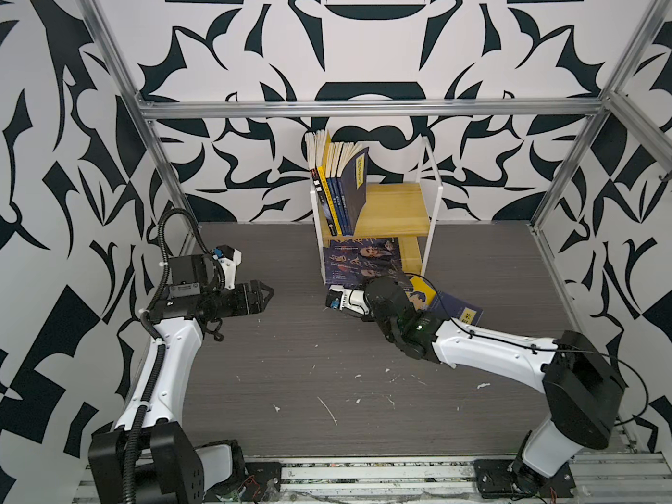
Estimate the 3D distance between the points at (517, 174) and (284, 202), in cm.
75.7
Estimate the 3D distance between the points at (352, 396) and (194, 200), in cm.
80.5
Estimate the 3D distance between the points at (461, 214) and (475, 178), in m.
0.149
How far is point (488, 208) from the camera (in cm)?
125.6
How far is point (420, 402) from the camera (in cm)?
86.7
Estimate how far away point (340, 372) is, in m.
0.911
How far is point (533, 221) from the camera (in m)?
1.286
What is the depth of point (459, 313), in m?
0.990
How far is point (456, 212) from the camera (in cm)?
125.2
